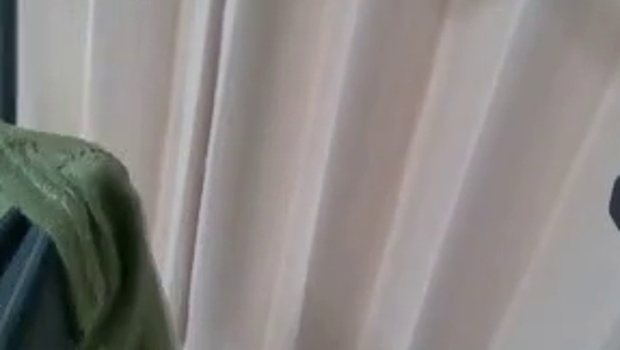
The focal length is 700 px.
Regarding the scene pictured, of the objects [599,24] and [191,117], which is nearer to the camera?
[599,24]

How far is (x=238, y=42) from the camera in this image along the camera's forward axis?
2.832 ft

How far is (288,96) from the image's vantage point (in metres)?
0.900

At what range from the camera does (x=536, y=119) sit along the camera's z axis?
780mm

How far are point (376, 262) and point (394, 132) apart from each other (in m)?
0.200

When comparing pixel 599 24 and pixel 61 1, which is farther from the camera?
pixel 61 1

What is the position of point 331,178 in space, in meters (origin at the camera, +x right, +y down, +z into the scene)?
(0.029, 0.006, 0.920)

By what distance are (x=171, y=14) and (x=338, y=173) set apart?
29.8 cm

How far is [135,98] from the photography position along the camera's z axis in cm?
97.8

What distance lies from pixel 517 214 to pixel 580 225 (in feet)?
0.236

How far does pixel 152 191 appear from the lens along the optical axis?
1071 mm

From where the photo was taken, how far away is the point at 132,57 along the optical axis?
3.101 feet

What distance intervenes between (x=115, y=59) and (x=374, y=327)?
1.720 ft

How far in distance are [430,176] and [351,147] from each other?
0.348ft

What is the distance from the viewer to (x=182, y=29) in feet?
3.054

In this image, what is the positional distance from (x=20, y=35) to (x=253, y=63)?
0.389 meters

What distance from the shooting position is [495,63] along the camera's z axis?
0.791m

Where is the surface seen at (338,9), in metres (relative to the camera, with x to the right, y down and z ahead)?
(0.035, -0.196, 0.845)

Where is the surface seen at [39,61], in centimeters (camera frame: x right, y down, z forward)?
(-40.3, -16.9, 105.6)

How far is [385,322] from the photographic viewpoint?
1.004m
